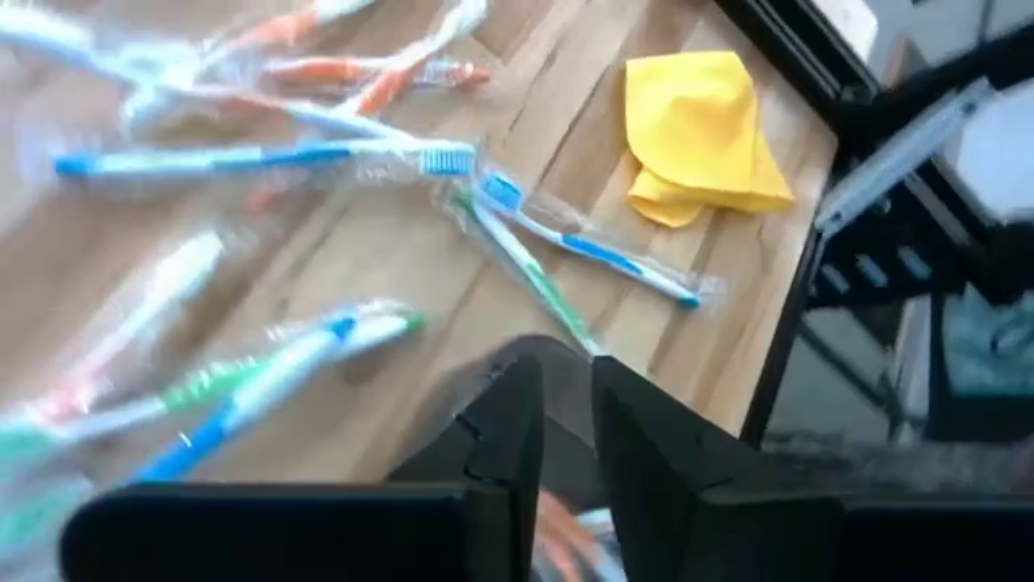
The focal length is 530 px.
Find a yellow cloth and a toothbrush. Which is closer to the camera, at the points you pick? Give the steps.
Yellow cloth: at (698, 144), depth ≈ 36.8 cm
Toothbrush: at (440, 159), depth ≈ 27.7 cm
Comparison: 27.7 < 36.8
Closer: toothbrush
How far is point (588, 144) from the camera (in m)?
0.36
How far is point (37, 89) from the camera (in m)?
0.23
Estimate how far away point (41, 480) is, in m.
0.20
